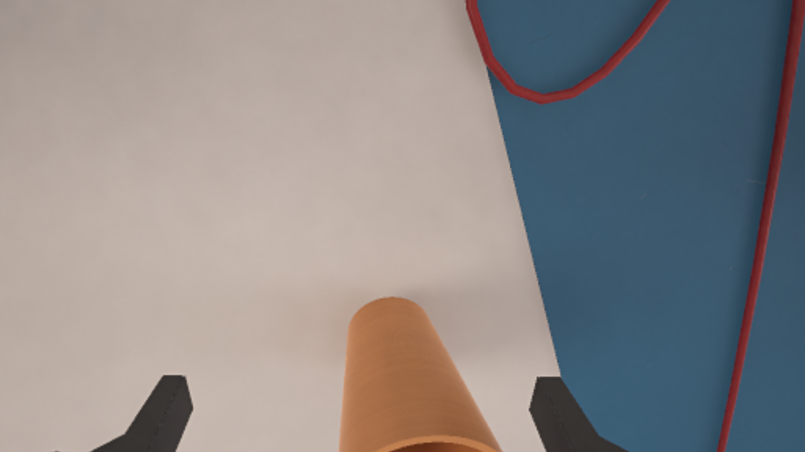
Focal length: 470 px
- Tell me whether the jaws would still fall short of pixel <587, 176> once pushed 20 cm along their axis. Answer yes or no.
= No.
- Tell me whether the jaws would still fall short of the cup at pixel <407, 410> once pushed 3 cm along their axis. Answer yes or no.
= No.
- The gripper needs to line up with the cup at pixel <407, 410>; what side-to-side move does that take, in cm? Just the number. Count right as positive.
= 1.7
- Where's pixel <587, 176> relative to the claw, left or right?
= right
